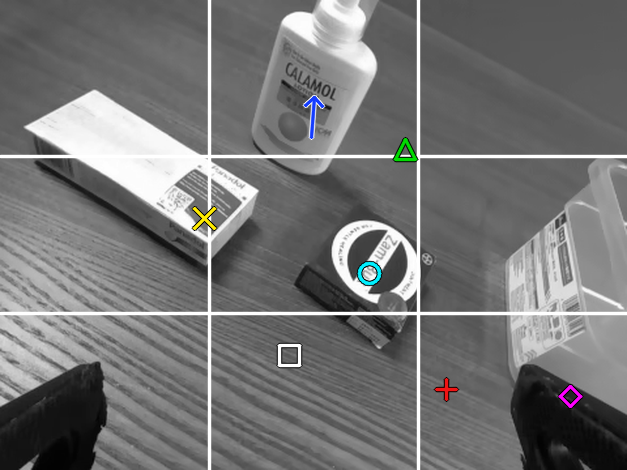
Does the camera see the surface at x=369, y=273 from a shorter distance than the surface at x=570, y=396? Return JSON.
{"value": false}
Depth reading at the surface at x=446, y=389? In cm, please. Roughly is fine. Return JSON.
{"value_cm": 24}
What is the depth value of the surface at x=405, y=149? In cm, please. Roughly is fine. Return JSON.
{"value_cm": 37}
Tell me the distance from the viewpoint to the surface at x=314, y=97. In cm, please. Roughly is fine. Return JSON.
{"value_cm": 26}
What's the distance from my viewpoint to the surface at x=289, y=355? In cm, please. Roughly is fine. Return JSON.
{"value_cm": 22}
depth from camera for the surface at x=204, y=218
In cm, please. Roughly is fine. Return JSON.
{"value_cm": 22}
